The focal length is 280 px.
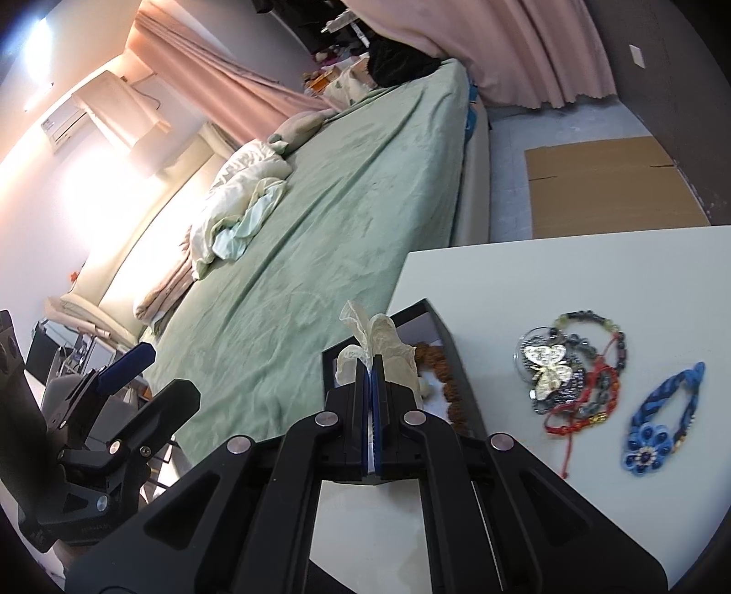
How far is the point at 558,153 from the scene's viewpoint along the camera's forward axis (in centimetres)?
87.5

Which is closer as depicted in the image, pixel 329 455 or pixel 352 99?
pixel 329 455

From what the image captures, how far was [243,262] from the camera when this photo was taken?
787mm

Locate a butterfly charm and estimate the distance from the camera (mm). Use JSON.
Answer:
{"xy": [548, 368], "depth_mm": 166}

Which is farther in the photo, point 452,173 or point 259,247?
point 259,247

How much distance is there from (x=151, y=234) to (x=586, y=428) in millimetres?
2343

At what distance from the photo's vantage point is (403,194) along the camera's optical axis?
0.467m

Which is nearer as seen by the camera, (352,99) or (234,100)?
(352,99)

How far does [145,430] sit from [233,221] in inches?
39.94

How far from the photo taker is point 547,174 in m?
0.860

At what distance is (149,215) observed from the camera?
1599 millimetres

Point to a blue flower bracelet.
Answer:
(662, 420)

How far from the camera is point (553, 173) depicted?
2.778 feet

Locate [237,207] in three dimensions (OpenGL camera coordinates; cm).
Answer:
(-48.9, 32.4, -95.8)

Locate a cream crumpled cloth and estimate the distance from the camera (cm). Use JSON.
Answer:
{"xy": [378, 341], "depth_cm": 12.4}

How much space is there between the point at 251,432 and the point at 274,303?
0.233m

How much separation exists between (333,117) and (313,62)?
3.602 ft

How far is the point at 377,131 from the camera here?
2.582 feet

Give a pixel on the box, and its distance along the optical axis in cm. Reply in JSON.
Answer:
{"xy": [438, 329], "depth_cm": 19.7}

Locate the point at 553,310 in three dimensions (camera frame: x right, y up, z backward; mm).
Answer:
(160, -16, -201)

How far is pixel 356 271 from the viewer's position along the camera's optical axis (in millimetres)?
399
